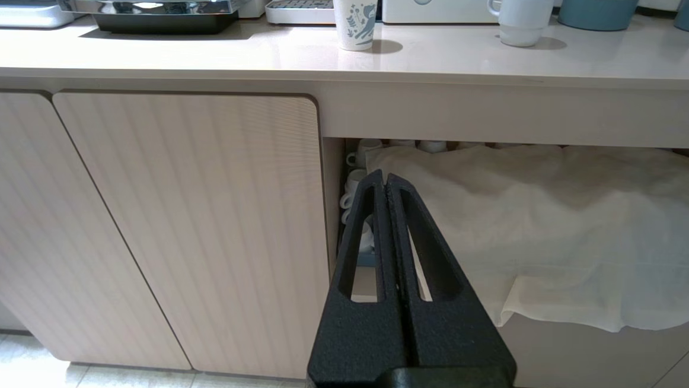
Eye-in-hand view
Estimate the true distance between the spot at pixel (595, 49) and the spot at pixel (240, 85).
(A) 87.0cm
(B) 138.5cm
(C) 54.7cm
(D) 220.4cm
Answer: (C)
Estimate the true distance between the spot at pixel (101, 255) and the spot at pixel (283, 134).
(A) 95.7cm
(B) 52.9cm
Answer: (B)
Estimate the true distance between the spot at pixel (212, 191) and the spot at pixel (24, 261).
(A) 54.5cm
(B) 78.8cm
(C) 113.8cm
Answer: (A)
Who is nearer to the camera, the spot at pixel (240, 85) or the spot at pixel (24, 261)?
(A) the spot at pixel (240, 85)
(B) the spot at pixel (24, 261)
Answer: (A)
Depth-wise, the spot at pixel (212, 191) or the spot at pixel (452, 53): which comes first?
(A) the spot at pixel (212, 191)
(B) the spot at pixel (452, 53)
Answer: (B)
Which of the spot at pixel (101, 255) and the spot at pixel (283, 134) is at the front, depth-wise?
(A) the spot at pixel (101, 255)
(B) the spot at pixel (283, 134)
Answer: (B)
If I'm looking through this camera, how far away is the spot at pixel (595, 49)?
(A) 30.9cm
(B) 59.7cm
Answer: (B)
